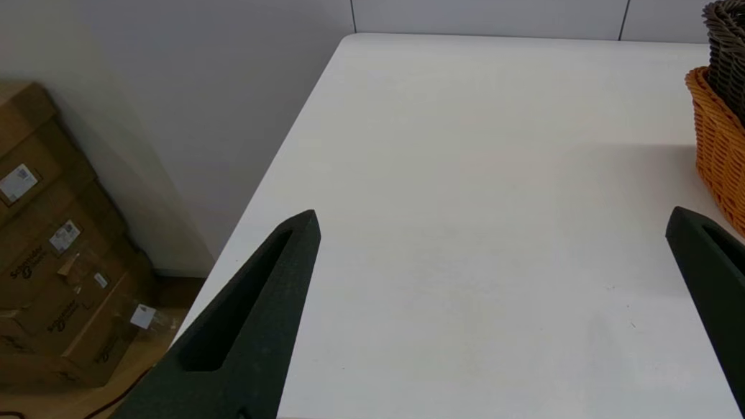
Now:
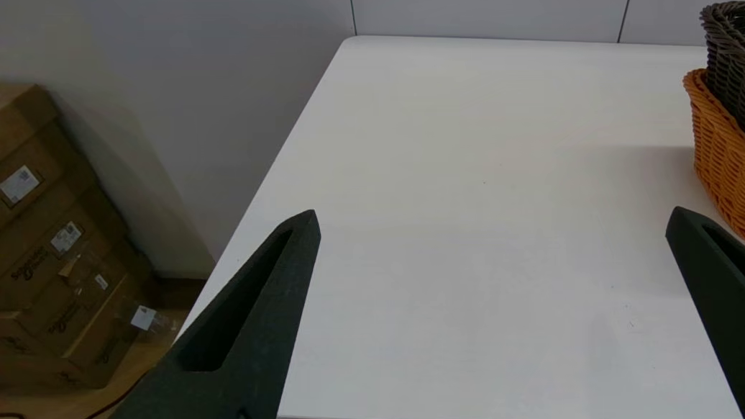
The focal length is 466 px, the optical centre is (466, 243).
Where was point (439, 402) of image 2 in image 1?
[437, 403]
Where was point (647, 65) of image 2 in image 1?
[648, 63]
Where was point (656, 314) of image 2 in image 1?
[657, 314]
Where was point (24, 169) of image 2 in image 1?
[22, 167]
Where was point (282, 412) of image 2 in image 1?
[281, 413]
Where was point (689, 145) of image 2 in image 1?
[692, 143]
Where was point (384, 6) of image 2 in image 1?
[384, 3]
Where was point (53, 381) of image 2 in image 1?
[52, 379]
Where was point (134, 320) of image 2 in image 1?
[134, 319]
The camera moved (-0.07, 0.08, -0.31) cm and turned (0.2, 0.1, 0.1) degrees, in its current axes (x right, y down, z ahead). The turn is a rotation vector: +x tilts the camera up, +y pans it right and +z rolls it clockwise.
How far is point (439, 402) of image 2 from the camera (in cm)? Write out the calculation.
Same point in image 1: (437, 403)
Lens distortion: small
Without the rotation = (437, 403) rotated by (-0.2, -0.1, -0.1) degrees = (436, 405)
Shift in x = 436 − 439 = -3 px, too small to triangulate
Estimated depth ≈ 29.2 cm
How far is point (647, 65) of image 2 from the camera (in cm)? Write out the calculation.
Same point in image 1: (648, 63)
Lens distortion: small
Without the rotation = (648, 63) rotated by (-0.2, -0.1, -0.1) degrees = (647, 65)
Shift in x = 647 − 647 = 0 px, too small to triangulate
Estimated depth ≈ 64.4 cm
